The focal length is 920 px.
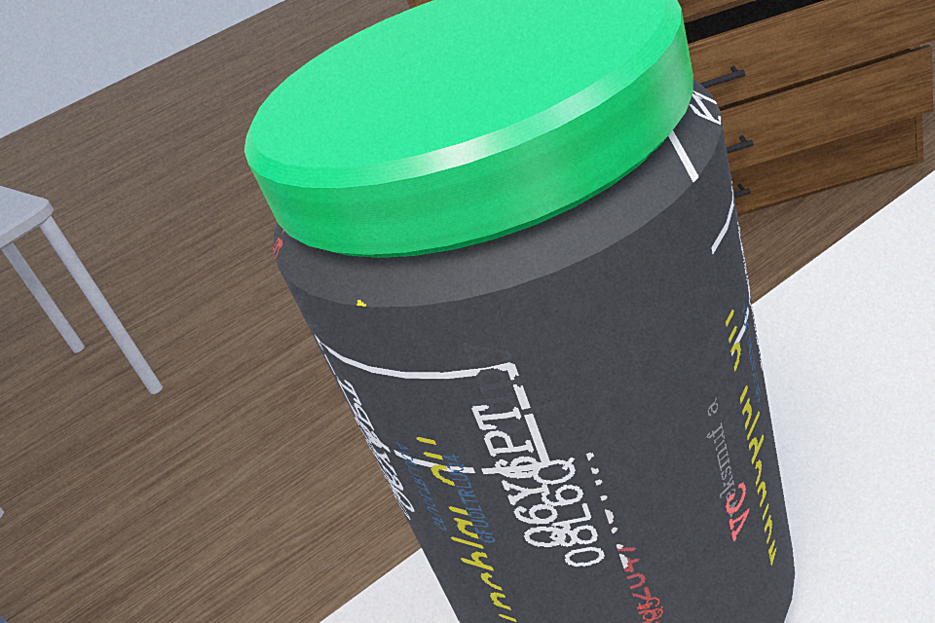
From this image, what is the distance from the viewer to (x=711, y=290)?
14.3 cm

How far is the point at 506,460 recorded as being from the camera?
0.475 ft

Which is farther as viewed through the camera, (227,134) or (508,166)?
(227,134)

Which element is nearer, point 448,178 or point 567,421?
point 448,178

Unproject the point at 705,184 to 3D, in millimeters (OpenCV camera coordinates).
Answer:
(35, -19, 136)

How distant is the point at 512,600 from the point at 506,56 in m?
0.096

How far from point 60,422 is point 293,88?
6.580 feet

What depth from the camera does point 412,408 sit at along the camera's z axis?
144mm

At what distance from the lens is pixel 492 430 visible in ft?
0.463

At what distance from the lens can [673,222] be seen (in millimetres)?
131

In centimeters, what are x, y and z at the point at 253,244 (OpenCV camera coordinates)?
(-55.0, -17.2, 237.2)

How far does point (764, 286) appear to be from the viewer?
1606 millimetres

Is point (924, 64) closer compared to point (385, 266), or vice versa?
point (385, 266)

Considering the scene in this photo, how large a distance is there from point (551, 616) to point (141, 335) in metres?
2.144

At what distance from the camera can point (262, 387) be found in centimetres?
183.3

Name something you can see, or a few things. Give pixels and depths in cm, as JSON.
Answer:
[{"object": "jar", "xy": [538, 306], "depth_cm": 12.8}]

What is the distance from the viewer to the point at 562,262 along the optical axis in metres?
0.125

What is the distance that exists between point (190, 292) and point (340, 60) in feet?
7.228
